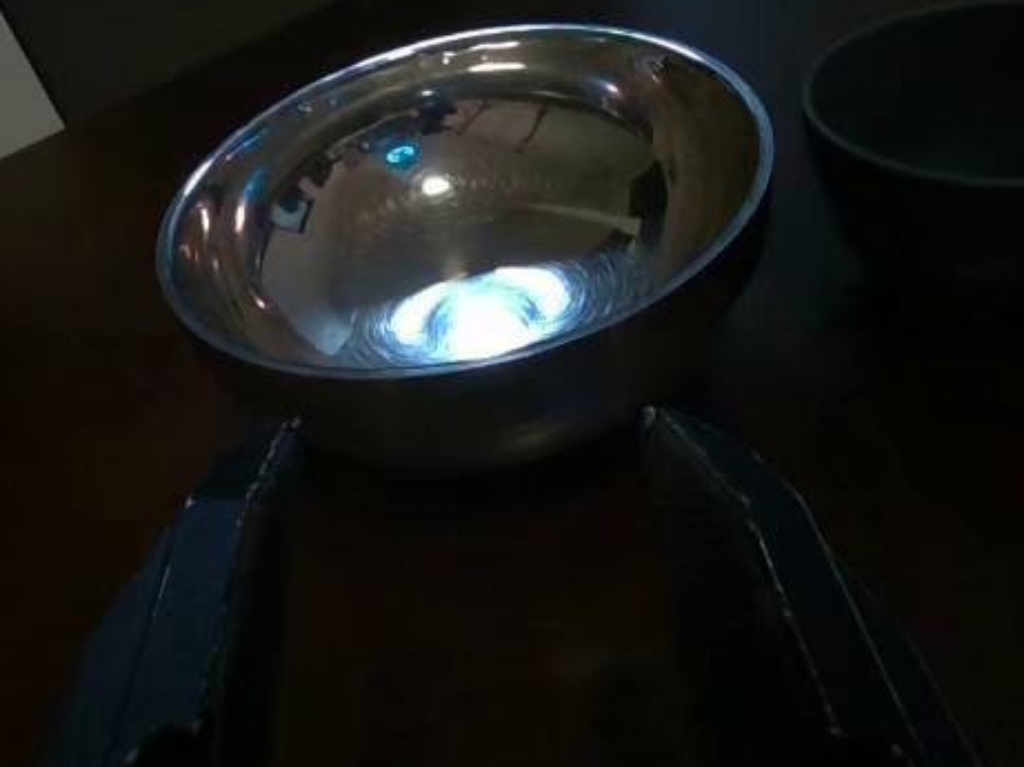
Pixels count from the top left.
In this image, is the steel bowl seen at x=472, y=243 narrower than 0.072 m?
no

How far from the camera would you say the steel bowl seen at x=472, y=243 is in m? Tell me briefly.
0.296 m from the camera.

